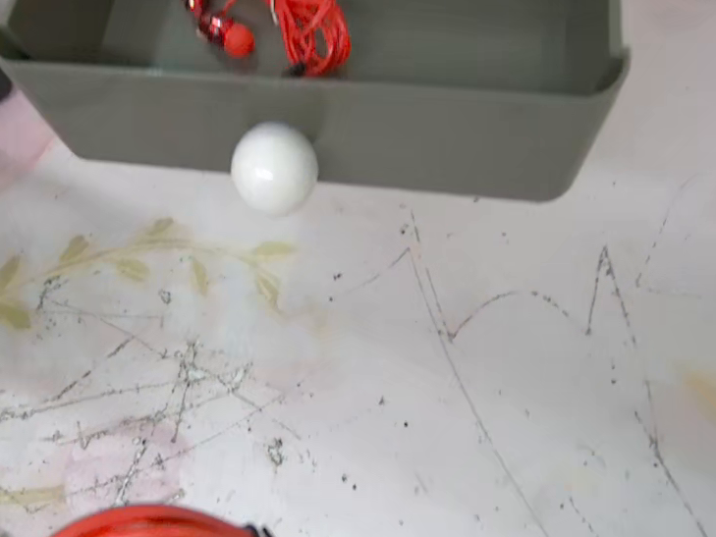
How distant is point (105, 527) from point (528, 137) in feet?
0.533

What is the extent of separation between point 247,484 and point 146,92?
0.214m

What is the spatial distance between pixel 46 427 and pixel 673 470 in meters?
0.334

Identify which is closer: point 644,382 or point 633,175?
point 644,382

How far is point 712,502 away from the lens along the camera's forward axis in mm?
341

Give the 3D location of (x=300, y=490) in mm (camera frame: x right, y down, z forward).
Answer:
(-32, 109, 346)

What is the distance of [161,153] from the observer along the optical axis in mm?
241

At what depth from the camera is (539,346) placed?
0.371 meters

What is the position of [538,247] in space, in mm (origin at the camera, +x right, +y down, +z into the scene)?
(100, -11, 392)

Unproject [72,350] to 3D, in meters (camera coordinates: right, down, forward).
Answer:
(-0.173, 0.046, 0.378)

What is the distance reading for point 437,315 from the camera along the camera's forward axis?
37.9cm

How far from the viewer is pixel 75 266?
39.8cm

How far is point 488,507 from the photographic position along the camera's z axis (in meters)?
0.342

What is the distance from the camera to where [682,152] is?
0.411 meters

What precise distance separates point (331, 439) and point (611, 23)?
23.5cm

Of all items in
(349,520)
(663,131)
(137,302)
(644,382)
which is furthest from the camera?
(663,131)

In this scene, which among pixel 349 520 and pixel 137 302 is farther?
pixel 137 302

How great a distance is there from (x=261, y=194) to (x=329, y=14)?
0.261 ft

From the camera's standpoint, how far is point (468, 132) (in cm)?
20.8

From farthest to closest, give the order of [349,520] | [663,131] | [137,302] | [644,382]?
[663,131]
[137,302]
[644,382]
[349,520]

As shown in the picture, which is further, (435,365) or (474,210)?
(474,210)

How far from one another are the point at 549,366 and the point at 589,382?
0.021 m

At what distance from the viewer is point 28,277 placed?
0.397 m
